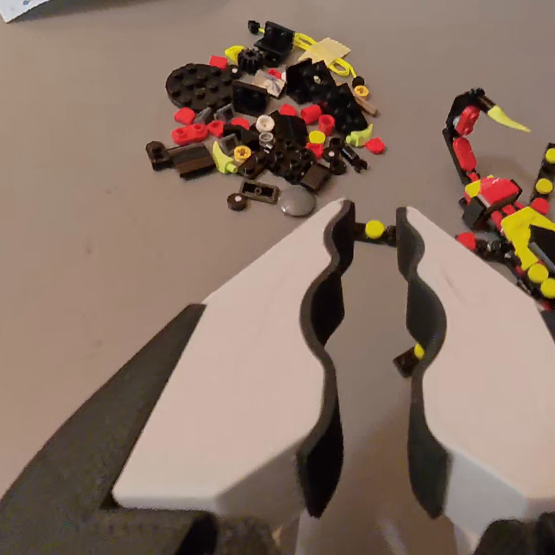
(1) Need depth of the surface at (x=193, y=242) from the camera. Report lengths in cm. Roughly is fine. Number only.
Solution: 22
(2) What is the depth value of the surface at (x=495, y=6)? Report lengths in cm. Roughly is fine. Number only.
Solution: 31
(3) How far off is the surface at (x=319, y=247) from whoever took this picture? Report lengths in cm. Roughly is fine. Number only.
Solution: 11
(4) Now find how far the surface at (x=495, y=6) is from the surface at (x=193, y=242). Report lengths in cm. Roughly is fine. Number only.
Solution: 26
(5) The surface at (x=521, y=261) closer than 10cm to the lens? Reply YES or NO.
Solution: NO
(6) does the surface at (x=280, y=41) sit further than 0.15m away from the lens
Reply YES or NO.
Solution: YES
